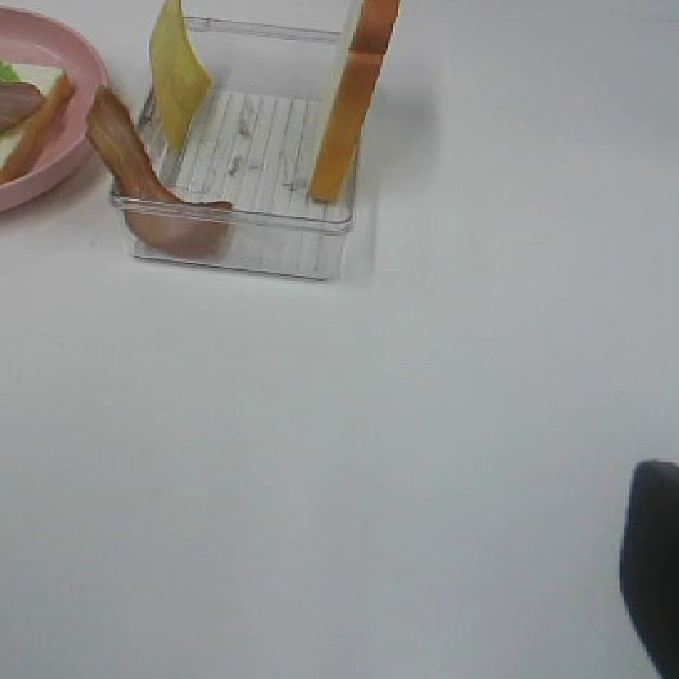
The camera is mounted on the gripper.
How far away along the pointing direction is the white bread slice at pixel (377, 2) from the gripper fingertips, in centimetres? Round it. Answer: 34 centimetres
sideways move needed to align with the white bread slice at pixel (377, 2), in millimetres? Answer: right 51 millimetres
